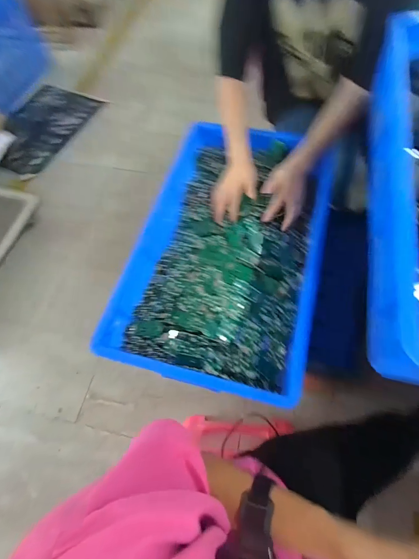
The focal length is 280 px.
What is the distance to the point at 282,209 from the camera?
67.7 centimetres

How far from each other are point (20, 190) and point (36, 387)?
1.029 meters

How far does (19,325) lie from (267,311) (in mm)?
1182

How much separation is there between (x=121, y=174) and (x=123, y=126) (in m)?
0.336

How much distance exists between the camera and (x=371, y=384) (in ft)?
2.618

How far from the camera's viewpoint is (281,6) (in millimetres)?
578

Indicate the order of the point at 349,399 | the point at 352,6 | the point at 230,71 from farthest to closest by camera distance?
the point at 349,399, the point at 230,71, the point at 352,6

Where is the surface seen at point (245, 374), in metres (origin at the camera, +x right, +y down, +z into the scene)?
(0.078, 0.194, 0.596)

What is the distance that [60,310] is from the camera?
1.407 m

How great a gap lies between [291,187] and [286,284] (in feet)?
0.767

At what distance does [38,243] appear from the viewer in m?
1.471

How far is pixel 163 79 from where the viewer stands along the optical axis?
5.680ft

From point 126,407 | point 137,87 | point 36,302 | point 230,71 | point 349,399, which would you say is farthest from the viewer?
point 137,87

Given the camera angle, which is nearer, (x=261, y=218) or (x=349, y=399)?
(x=261, y=218)

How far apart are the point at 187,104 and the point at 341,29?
137.8 centimetres

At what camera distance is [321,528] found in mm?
290

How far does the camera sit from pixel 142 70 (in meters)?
1.717

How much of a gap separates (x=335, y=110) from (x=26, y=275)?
4.613 feet

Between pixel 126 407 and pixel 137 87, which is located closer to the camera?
pixel 126 407

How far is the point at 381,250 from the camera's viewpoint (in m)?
0.423

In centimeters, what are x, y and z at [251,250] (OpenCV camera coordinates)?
(10.5, -7.1, 66.7)

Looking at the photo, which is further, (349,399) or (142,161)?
(142,161)

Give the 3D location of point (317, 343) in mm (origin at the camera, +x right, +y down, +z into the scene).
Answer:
(375, 212, 946)
